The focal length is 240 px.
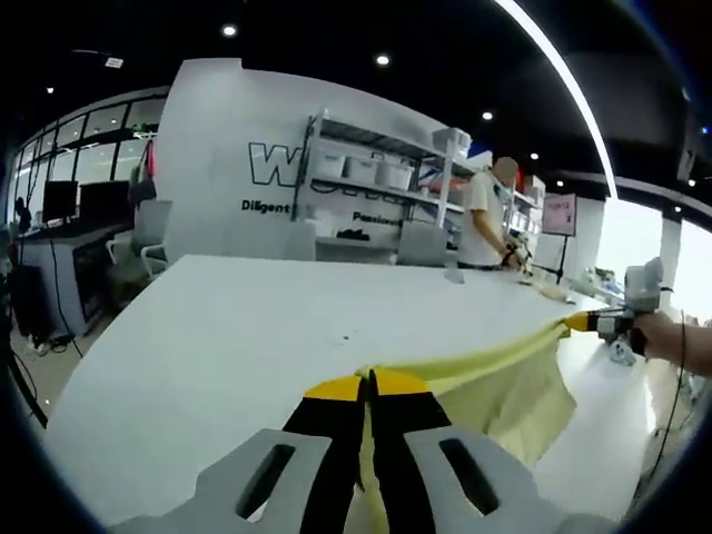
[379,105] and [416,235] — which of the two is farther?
[379,105]

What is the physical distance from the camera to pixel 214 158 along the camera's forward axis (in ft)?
6.202

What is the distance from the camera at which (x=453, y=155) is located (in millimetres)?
2413

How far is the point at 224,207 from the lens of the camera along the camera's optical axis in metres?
2.105

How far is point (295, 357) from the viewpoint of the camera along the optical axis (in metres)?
0.339

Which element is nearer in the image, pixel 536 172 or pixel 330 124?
pixel 330 124

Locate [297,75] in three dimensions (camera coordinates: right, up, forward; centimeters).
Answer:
(-74.9, 224.2, 201.3)

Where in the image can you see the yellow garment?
[501,384]

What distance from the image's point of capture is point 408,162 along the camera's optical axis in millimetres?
2931

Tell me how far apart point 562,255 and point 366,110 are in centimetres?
270.7

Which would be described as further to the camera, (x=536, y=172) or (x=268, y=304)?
(x=536, y=172)

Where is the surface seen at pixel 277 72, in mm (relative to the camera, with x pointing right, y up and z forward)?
(-962, 2219, 1893)

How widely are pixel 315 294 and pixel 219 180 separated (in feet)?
7.035

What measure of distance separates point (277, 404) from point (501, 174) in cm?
166.6

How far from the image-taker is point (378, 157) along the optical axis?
8.984 ft

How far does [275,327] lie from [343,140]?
2580 millimetres

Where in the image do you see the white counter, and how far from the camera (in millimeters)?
(211, 334), 340 millimeters

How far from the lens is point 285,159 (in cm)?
227.8

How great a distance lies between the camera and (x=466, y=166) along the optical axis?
2.504 metres
